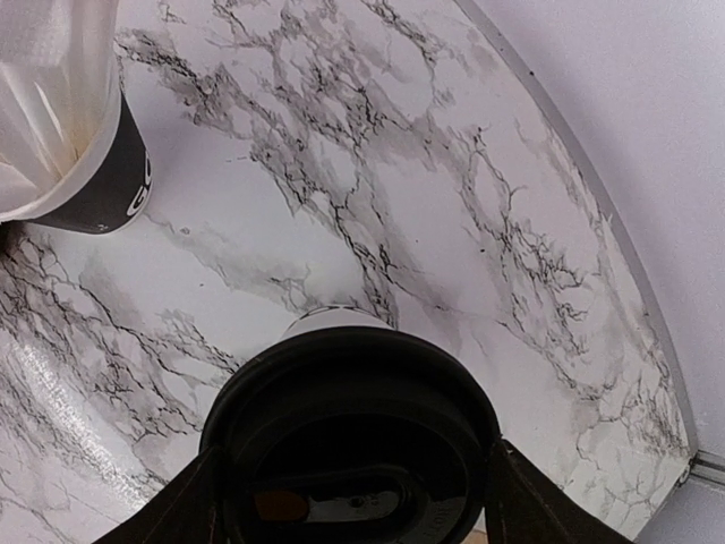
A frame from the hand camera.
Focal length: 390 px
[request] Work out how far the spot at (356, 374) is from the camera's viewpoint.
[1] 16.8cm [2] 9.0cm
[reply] 2
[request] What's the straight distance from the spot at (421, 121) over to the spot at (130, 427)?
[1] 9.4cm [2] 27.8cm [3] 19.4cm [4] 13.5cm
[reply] 2
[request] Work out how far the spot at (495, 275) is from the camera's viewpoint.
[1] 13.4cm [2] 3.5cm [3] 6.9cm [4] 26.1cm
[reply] 4
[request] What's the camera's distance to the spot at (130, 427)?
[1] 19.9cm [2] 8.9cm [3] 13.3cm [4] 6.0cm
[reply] 1
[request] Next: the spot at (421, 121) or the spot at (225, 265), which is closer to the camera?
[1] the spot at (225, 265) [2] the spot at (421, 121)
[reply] 1
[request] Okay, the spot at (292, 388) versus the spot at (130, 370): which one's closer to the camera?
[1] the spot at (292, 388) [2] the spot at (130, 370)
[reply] 1
